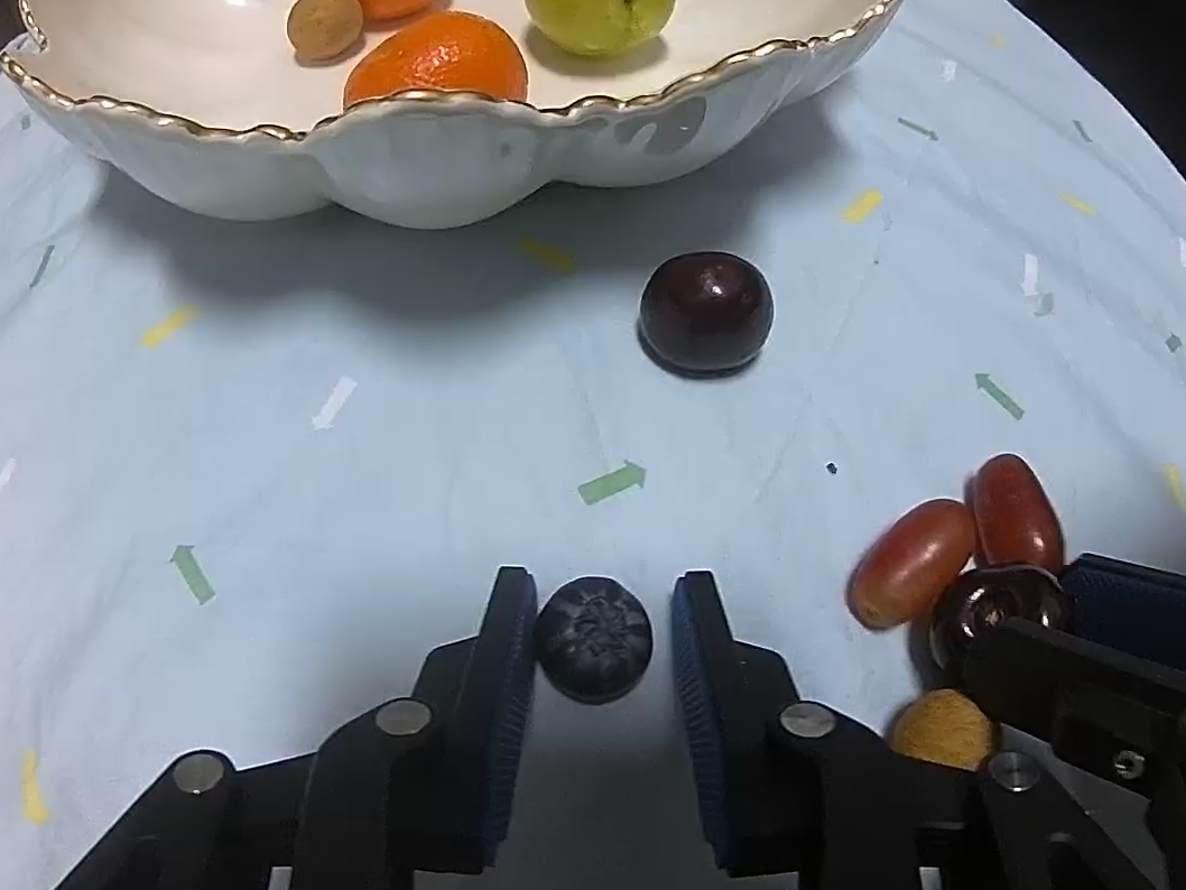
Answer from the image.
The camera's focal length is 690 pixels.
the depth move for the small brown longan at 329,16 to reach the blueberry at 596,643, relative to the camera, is closer
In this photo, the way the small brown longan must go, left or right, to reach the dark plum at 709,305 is right.
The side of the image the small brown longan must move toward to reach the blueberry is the right.
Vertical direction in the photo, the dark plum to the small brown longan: up.
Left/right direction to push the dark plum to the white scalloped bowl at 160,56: left.
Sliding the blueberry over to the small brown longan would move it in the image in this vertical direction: up.
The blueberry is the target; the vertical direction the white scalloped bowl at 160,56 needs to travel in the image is down.
